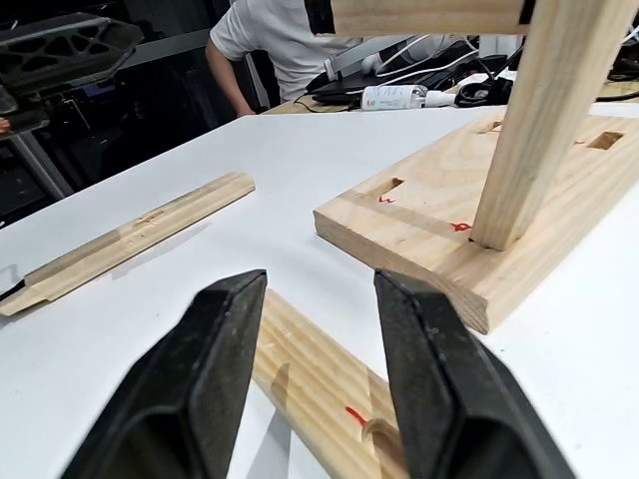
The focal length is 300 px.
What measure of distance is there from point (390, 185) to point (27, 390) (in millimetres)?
279

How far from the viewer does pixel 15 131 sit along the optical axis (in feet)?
0.570

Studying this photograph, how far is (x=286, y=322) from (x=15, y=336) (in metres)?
0.226

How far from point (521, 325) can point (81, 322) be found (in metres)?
0.281

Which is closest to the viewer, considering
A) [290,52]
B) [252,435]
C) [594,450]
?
[594,450]

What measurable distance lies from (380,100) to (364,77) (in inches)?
8.39

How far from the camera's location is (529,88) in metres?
0.097

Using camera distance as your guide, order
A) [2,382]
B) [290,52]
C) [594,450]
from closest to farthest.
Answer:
[594,450] → [2,382] → [290,52]

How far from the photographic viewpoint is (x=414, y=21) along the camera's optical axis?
0.408 feet

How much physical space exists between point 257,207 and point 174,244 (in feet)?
0.285

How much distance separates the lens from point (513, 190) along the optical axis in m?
0.124

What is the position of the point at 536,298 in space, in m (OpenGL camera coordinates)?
(0.111, -0.021, -0.155)

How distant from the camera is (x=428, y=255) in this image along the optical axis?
0.161 meters

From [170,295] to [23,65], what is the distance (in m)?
0.152

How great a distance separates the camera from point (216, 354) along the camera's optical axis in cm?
6.2

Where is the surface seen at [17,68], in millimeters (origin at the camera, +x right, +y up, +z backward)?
(-154, 97, -150)

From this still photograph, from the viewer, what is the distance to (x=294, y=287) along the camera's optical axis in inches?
7.97

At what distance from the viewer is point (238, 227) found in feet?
0.943

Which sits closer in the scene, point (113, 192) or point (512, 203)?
point (512, 203)

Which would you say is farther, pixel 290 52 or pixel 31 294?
pixel 290 52

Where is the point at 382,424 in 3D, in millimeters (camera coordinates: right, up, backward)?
(23, -59, -107)

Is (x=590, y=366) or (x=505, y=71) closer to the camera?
(x=590, y=366)

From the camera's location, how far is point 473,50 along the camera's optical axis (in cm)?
56.8
